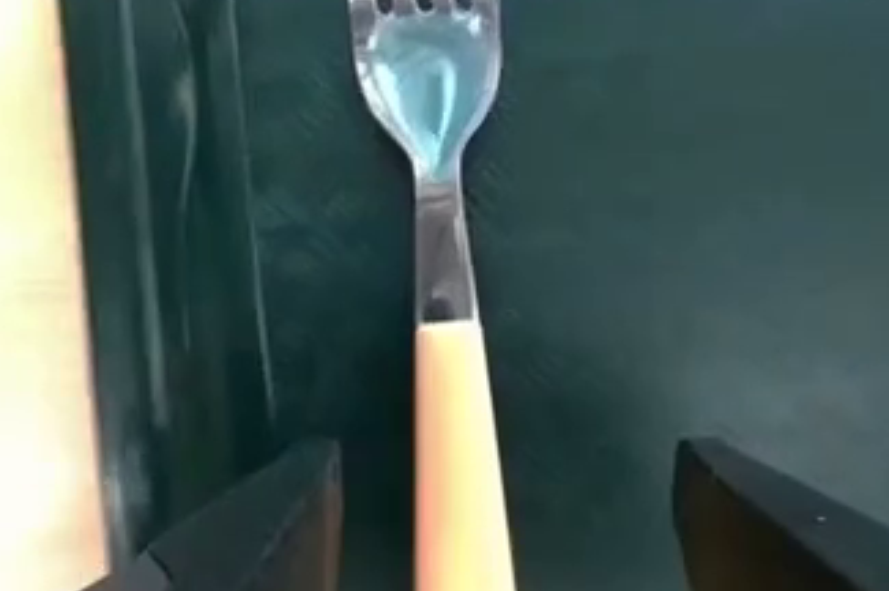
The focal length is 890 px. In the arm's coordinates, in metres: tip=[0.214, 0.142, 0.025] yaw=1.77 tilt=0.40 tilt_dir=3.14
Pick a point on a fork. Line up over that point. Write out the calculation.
Fork: pixel (452, 376)
Spot straight below the gripper: (491, 459)
Gap right in the image ≈ -0.005 m
Gap up in the image ≈ 0.013 m
Image right, in the arm's axes = (cos(yaw), sin(yaw)) = (cos(1.77), sin(1.77)) = (-0.198, 0.980)
Image up, in the arm's axes = (-sin(yaw), cos(yaw)) = (-0.980, -0.198)
Move = gap right * image right + gap up * image up = -0.005 * (-0.198, 0.980) + 0.013 * (-0.980, -0.198) = (-0.012, -0.007) m
Goal = tip + move = (0.214, 0.142) + (-0.012, -0.007) = (0.202, 0.135) m
Length of the move = sqrt((-0.012)^2 + (-0.007)^2) = 0.014 m
Lined up before moving (within 0.02 m)? 0.014 < 0.02, so yes
